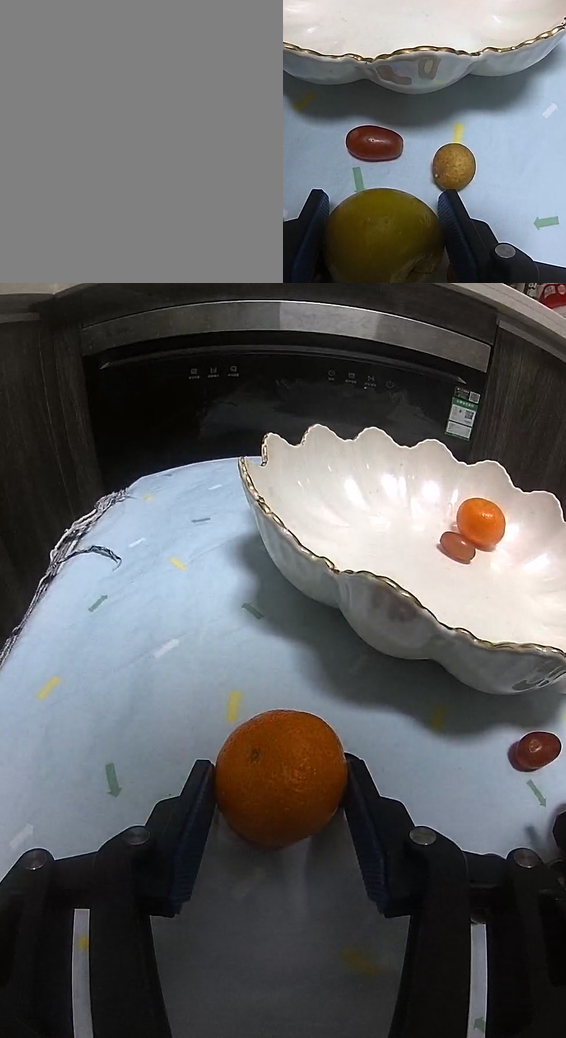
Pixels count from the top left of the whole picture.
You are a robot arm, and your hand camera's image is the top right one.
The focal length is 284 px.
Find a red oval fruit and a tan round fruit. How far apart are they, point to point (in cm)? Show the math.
Red oval fruit: at (375, 142), depth ≈ 14.6 cm
Tan round fruit: at (453, 166), depth ≈ 12.9 cm
Gap across the image ≈ 3.8 cm
Depth gap = 14.6 − 12.9 = 1.7 cm
Straight-line distance = √(gap across the image² + depth gap²) = √(3.8² + 1.7²) = 4.2 cm
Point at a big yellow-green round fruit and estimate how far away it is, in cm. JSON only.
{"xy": [383, 244], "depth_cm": 8.4}
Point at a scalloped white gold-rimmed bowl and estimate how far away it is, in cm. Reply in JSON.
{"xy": [332, 3], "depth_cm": 22.9}
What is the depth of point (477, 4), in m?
0.213
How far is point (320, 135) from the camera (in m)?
0.164
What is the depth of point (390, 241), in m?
0.085
